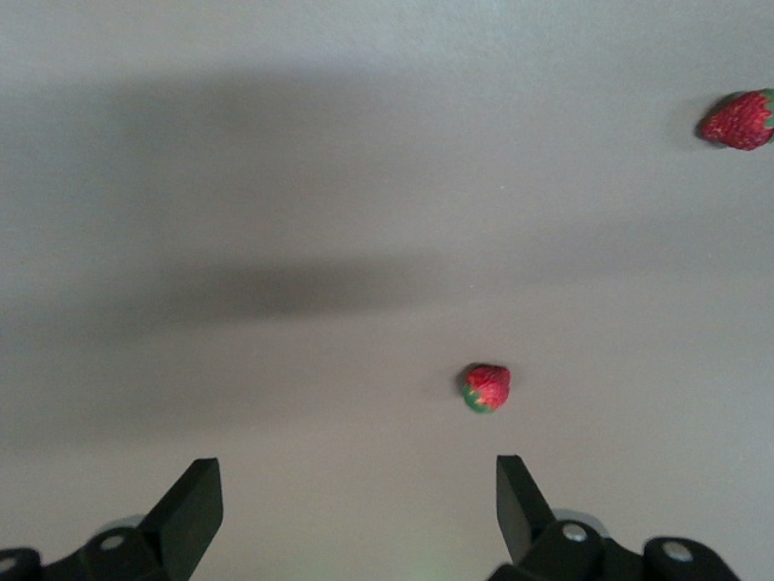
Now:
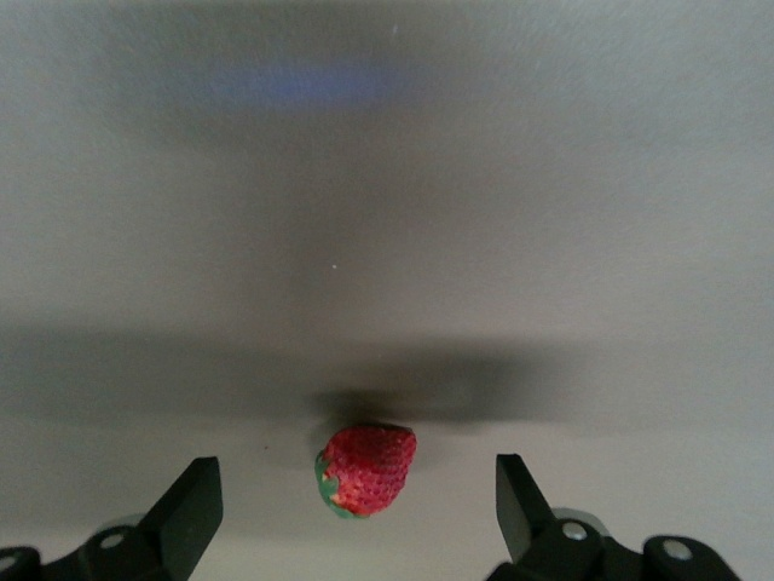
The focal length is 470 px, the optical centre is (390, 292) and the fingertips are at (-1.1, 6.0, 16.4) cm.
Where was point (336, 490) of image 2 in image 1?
[479, 396]
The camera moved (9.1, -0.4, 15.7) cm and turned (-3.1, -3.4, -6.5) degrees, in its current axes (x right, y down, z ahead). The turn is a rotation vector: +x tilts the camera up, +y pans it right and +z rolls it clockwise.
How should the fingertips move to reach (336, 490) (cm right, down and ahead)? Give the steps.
Same point in image 1: (479, 396)
Lens distortion: small
Without the rotation = (479, 396) rotated by (3.1, 3.4, 6.5) degrees = (496, 382)
Shift in x = 496 - 336 = 160 px
Pixels from centre = 496 - 390 = 106 px
Depth = (focal length * move right - pixels from centre * move ahead) / shift = (470 * 9.1 - 106 * 15.7) / 160 = (4277 - 1664.2) / 160 = 2612.8 / 160 = 16.3 cm
Right of the camera = (x - centre x) * depth / focal length = (336 - 390) * 16.3 / 470 = -1.9 cm
Down from the camera = (y - centre y) * depth / focal length = (490 - 292) * 16.3 / 470 = 6.9 cm
From the fingertips = (right, down, depth) - fingertips = (-1.9, 6.9, 16.3) - (-1.1, 6.0, 16.4) = (-0.8, 0.9, -0.1) cm
Between the fingers? yes
